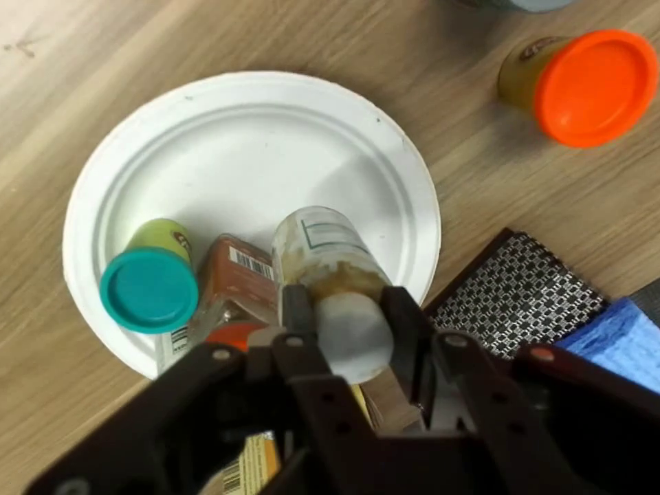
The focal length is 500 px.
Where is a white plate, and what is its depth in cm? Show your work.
Location: (254, 145)
Opposite edges: (63, 261), (421, 159)
Size in pixels = sqrt((421 - 63)^2 + (261 - 159)^2) = 372 px
Actual size ≈ 20.8 cm
Distance = focal length * actual size / size in pixels = 500 * 20.8 / 372 = 28.0 cm
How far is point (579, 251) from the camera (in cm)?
32.8
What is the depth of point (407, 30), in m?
0.26
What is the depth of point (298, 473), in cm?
8.6
